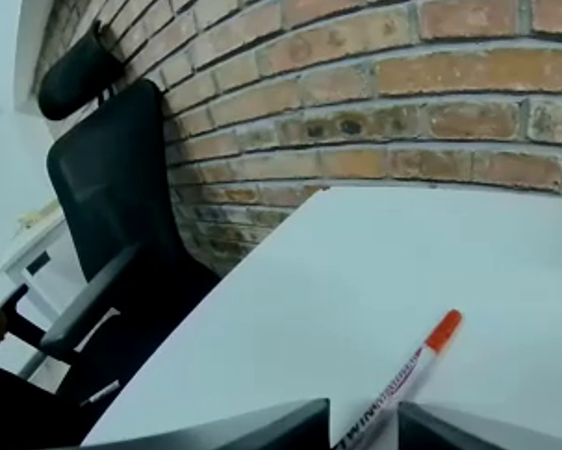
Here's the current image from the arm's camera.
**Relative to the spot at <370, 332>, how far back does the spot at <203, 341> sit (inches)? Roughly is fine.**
2

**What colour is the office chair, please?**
The office chair is black.

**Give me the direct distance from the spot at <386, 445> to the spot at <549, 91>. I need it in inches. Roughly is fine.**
14

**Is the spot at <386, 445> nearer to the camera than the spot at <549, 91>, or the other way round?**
spot at <386, 445>

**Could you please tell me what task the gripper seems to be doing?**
Picking up a marker

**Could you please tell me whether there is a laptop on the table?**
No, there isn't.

